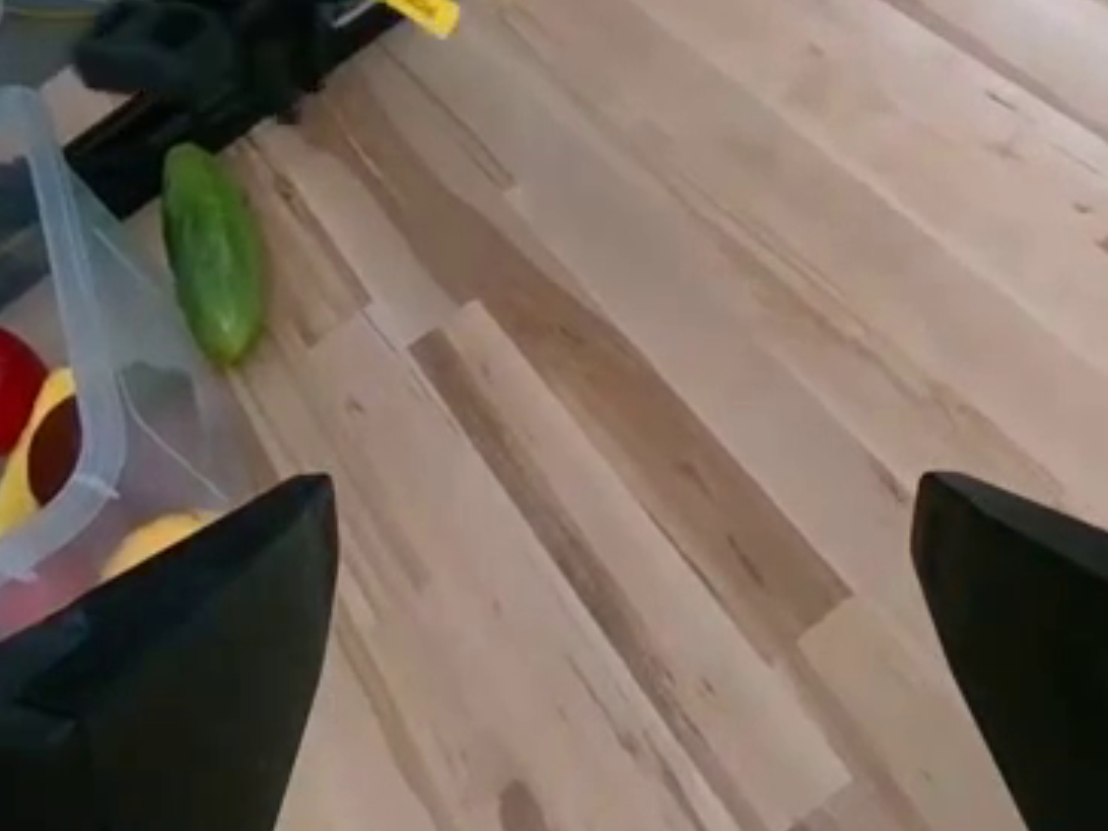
Which side, right or left, should the arm veer to deliberately nudge the cucumber?
(A) left (B) right

A

A crop window starts centred on the image; to move it farther from the cucumber, should it slide left or right?
(A) left (B) right

B

